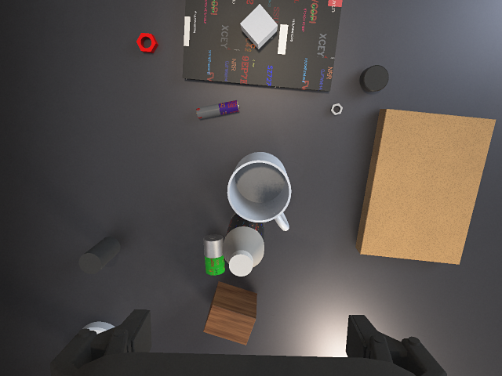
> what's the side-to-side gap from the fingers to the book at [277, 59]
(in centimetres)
Maybe 3.7cm to the right.
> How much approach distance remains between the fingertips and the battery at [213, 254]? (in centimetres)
37.0cm in the pointing direction.
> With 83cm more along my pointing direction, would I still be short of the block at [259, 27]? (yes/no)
No
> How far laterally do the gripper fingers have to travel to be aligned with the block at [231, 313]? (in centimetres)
I'd say 3.2cm to the left.
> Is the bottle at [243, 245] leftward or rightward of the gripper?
It's left for the bottle at [243, 245].
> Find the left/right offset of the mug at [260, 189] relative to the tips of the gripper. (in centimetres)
1.4cm to the right, approximately.
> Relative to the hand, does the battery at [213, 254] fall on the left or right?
Going by the photo, left.
